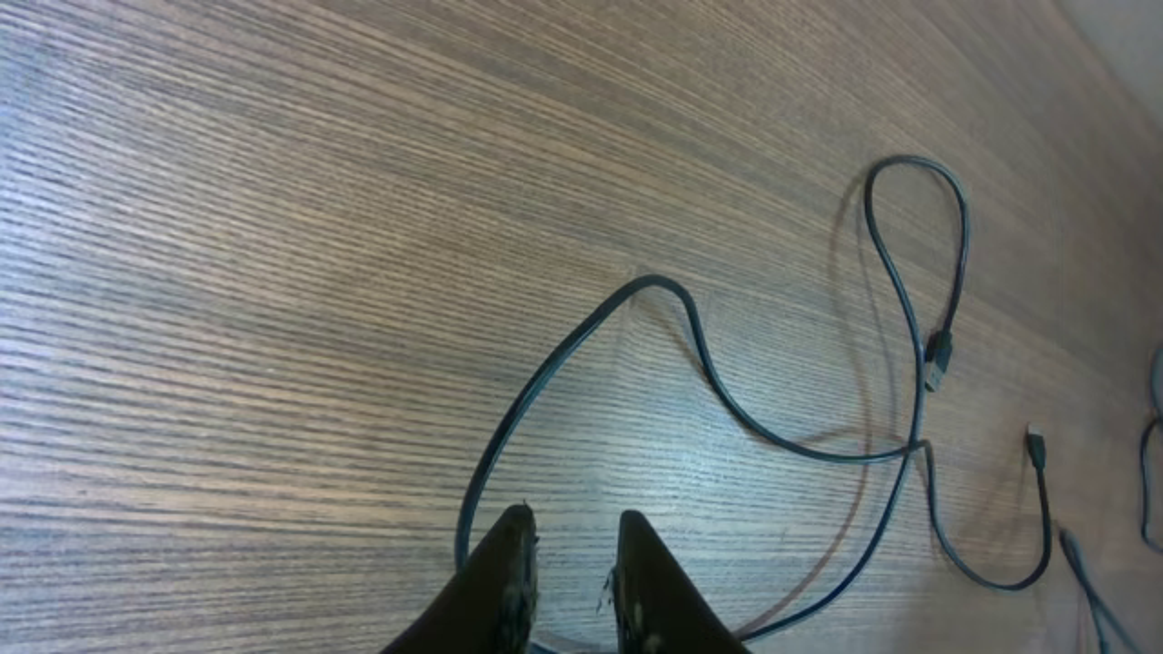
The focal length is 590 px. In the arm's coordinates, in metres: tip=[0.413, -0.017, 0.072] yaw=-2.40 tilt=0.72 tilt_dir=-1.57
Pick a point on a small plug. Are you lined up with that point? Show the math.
Small plug: pixel (938, 353)
Going straight down, the gripper lands at: (423, 457)
Gap right in the picture ≈ 0.275 m
Gap up in the picture ≈ 0.035 m
Picture right, in the arm's axes = (cos(yaw), sin(yaw)) = (cos(-2.40), sin(-2.40)) = (-0.737, -0.675)
Picture up, in the arm's axes = (-sin(yaw), cos(yaw)) = (0.675, -0.737)
Move = gap right * picture right + gap up * picture up = 0.275 * (-0.737, -0.675) + 0.035 * (0.675, -0.737) = (-0.179, -0.211) m
New position = tip + move = (0.413, -0.017) + (-0.179, -0.211) = (0.234, -0.228) m
Distance to move = sqrt((-0.179)^2 + (-0.211)^2) = 0.277 m
Lined up (within 0.02 m)? 0.277 >= 0.02, so no
